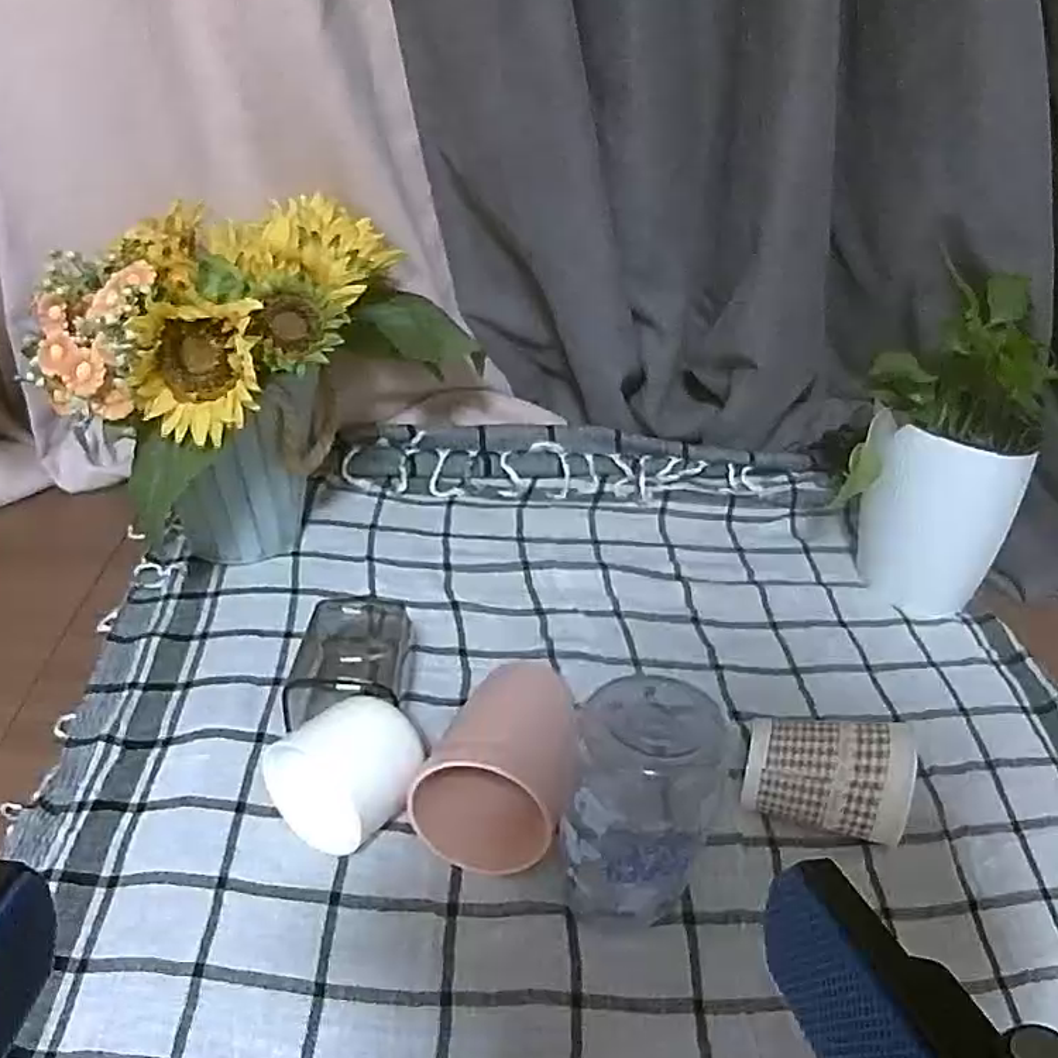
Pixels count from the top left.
Q: Suppose something hits the tan cup located at (508, 818) on the side next to the white potted plant located at (940, 469). Does the tan cup located at (508, 818) move right or left in the image?
1. left
2. right
A: 1. left
Q: Suppose the white potted plant located at (940, 469) gets towed away from the white cup located at (344, 768). Which side of the white potted plant located at (940, 469) is at the front, left or right?
1. left
2. right
A: 2. right
Q: To widen the gap between the tan cup located at (508, 818) and the white cup located at (344, 768) by moving only the tan cup located at (508, 818), should it be shoved left or right in the image?
1. right
2. left
A: 1. right
Q: Suppose the image is cut in two down the middle and only the right piece is saved. Is the part of the sunflower pot located at (243, 507) in the saved piece?
1. yes
2. no
A: 2. no
